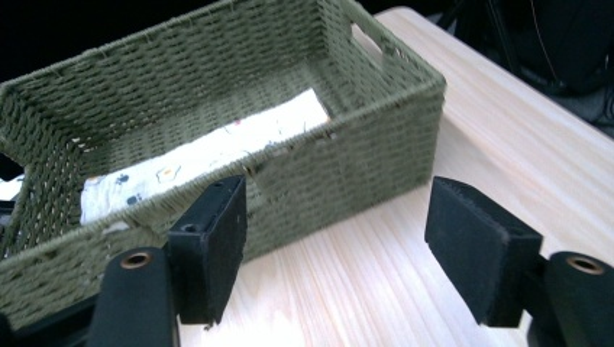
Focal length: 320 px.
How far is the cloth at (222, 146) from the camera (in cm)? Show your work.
True span ≈ 27.6 cm
Edges: (81, 204), (320, 106)
Apparent span = √((320 − 81)² + (204 − 106)²) = 258 px
Distance from the camera = focal length × true span / apparent span = 320 × 27.6 / 258 = 34.2 cm
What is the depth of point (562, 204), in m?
0.275
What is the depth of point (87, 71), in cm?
36.3
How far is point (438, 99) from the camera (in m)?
0.231
